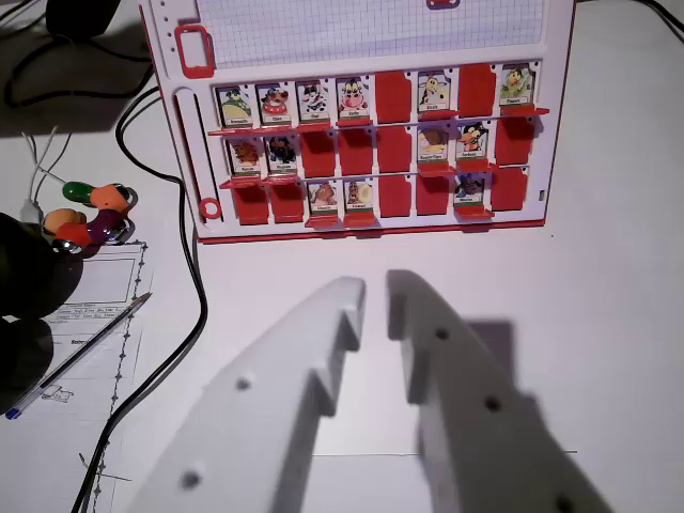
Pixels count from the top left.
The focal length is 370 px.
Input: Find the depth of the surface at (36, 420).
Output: ~11.6 inches.
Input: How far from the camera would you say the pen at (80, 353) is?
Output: ~12.3 inches.
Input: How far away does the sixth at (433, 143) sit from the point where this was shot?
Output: ~11.8 inches.
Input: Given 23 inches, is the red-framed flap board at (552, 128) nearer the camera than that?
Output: Yes.
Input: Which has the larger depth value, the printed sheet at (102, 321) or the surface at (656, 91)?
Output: The surface at (656, 91).
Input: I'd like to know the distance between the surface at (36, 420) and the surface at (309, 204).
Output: ~11.0 inches.
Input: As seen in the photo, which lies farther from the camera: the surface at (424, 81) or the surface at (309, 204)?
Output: The surface at (309, 204).
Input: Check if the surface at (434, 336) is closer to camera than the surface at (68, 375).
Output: Yes.
